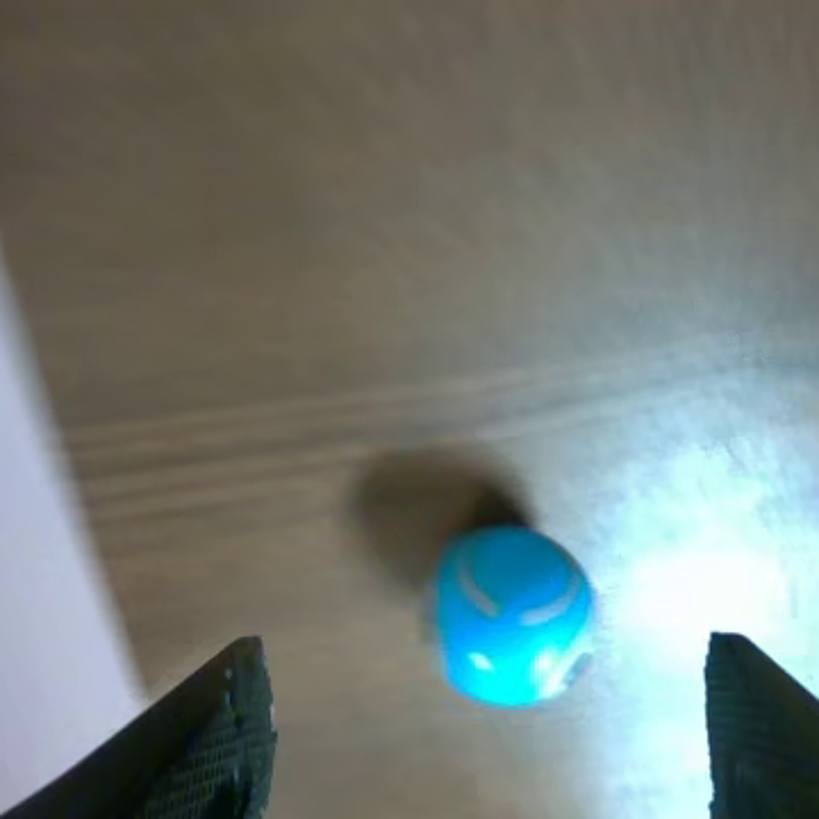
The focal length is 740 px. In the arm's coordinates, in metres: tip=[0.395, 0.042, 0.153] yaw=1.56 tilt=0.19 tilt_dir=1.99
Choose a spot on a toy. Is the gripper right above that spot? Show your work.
Toy: pixel (513, 590)
Where the gripper would land: (385, 346)
Gap right in the picture: about 0.035 m
Gap up in the picture: about -0.070 m
Picture right, in the arm's axes = (cos(yaw), sin(yaw)) = (cos(1.56), sin(1.56)) = (0.011, 1.000)
Picture up, in the arm's axes = (-sin(yaw), cos(yaw)) = (-1.000, 0.011)
Move = gap right * picture right + gap up * picture up = 0.035 * (0.011, 1.000) + (-0.070) * (-1.000, 0.011) = (0.070, 0.034) m
Target = tip + move = (0.395, 0.042) + (0.070, 0.034) = (0.465, 0.076) m
Length of the move = sqrt(0.070^2 + 0.034^2) = 0.078 m
Lined up (within 0.02 m)? 0.078 >= 0.02, so no
